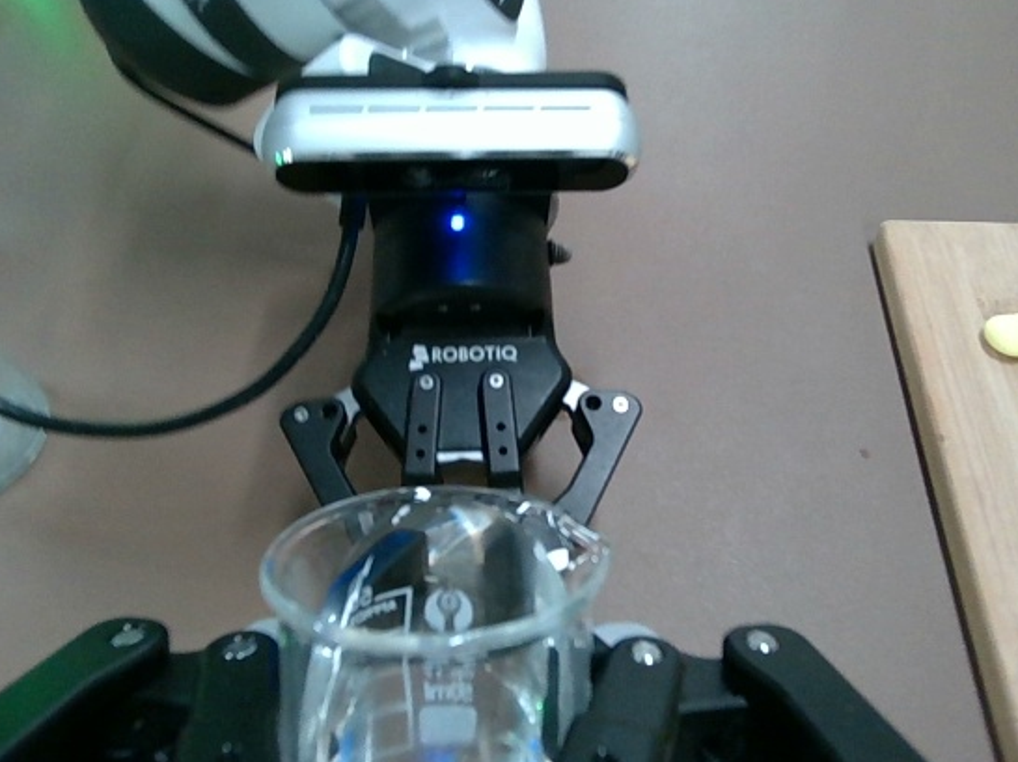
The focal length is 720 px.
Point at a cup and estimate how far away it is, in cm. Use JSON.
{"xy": [429, 606], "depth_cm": 12.8}
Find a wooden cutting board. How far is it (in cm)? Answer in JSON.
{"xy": [1015, 466], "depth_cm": 30.2}
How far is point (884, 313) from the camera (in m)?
0.370
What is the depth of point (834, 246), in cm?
39.5
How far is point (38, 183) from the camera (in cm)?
45.5
